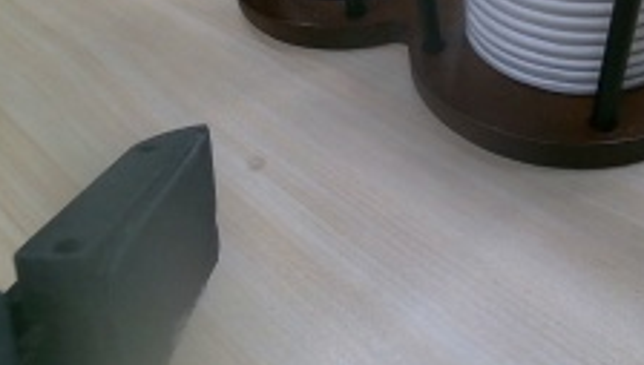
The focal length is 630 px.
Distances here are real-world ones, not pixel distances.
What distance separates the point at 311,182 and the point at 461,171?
0.151 feet

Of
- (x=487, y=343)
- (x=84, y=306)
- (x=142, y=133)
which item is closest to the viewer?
(x=84, y=306)

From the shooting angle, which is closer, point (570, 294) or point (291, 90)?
point (570, 294)

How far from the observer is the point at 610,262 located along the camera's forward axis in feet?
0.516

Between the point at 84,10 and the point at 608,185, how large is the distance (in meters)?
0.237

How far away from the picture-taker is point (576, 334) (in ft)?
0.484

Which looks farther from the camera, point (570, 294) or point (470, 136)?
point (470, 136)

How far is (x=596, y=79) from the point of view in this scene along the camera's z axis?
17.5cm

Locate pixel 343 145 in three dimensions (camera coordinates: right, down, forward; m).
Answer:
(0.008, -0.012, 0.204)

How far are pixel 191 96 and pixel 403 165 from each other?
88mm

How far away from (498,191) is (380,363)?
61 mm

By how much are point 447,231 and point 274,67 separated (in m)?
0.100

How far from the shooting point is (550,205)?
172 mm

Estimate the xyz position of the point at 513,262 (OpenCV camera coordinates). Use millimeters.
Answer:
(51, 21, 163)

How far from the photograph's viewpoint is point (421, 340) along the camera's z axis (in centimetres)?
15.5

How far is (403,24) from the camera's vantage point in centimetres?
22.4

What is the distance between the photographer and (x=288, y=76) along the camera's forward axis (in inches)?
9.12

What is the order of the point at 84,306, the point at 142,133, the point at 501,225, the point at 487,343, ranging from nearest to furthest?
1. the point at 84,306
2. the point at 487,343
3. the point at 501,225
4. the point at 142,133

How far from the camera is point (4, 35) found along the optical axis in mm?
287

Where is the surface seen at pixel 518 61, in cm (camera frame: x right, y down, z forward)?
(6.0, -3.7, 18.3)

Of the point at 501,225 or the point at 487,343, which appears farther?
the point at 501,225

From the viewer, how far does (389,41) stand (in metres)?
0.232
